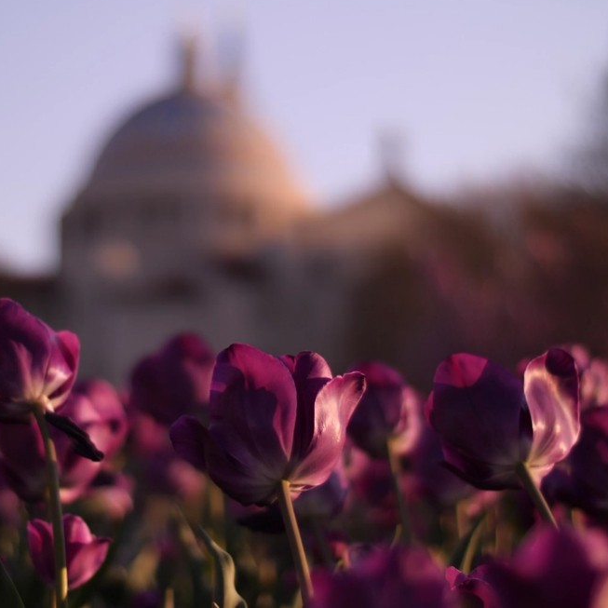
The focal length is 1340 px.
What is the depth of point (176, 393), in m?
0.77
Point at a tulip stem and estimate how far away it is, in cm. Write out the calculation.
Pixel: (398, 494)
Endpoints: (387, 439), (409, 542)
Size in pixels = √((409 - 387)² + (542 - 439)²) = 105 px
Real size ≈ 6.0 cm
Distance = focal length × real size / size in pixels = 1340 × 6.0 / 105 = 76.6 cm
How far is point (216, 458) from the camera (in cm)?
73.6
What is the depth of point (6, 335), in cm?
74.3
